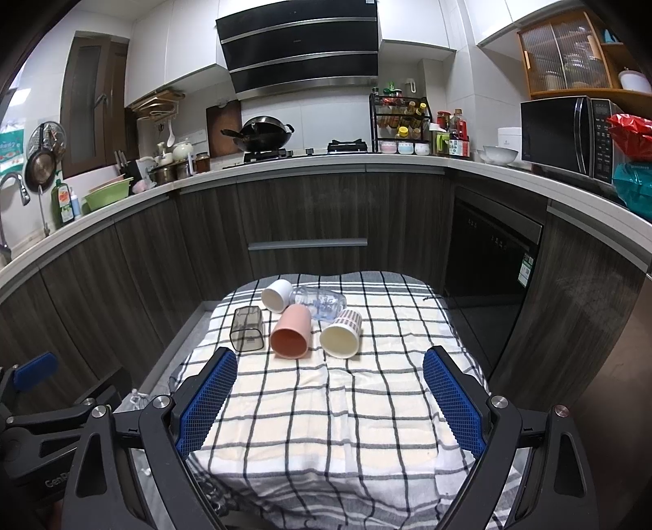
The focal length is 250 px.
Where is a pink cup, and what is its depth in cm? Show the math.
Location: (290, 335)
Endpoints: (275, 325), (310, 338)
Size in the image = √((310 - 275)² + (338 - 325)²) = 37 px
Real size ≈ 7.0 cm
Distance from the camera = focal length · real size / size in the image = 250 · 7.0 / 37 = 47.3 cm
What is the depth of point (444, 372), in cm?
9.1
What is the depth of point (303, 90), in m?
1.282
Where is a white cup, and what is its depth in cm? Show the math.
Location: (340, 339)
Endpoints: (322, 331), (359, 335)
Size in the image = √((359 - 322)² + (335 - 331)²) = 37 px
Real size ≈ 6.8 cm
Distance from the camera = focal length · real size / size in the image = 250 · 6.8 / 37 = 45.9 cm
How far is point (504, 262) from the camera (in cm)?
63.5
